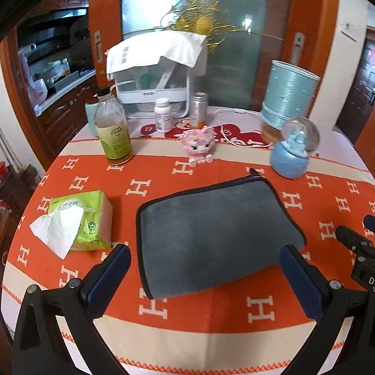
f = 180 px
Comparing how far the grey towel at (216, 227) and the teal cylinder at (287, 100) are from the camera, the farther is the teal cylinder.
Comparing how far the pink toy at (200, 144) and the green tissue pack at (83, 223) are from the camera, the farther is the pink toy.
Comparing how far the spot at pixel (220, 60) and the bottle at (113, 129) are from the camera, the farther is the spot at pixel (220, 60).
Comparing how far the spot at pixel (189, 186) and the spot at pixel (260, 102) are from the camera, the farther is the spot at pixel (260, 102).
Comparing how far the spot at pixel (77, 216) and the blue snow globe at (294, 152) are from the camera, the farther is the blue snow globe at (294, 152).
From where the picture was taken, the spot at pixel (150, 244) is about 0.283 m away.
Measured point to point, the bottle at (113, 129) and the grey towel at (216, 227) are 0.294 m apart.
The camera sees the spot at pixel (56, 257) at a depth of 0.272 m.
